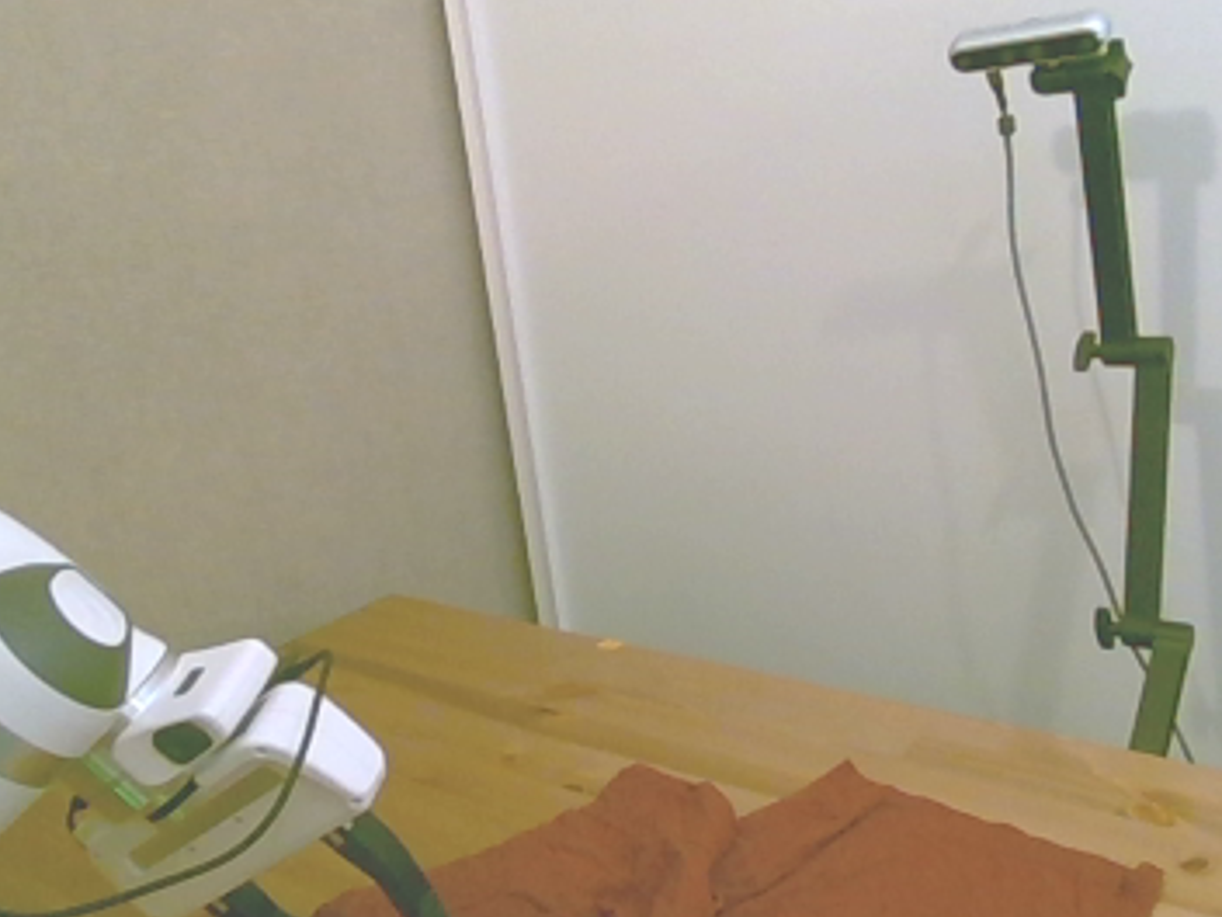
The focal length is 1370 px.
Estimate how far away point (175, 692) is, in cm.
71.8
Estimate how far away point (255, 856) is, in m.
0.755
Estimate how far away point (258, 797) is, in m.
0.729
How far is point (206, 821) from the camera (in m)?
0.750
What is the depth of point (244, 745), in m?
0.699
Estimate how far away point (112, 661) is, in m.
0.639
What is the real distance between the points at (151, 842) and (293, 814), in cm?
10.5
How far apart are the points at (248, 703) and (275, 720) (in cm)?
1.7
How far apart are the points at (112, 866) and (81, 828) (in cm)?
3.2
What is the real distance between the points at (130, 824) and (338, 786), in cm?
14.5
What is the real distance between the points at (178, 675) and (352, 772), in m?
0.110
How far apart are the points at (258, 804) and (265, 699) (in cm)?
6.1
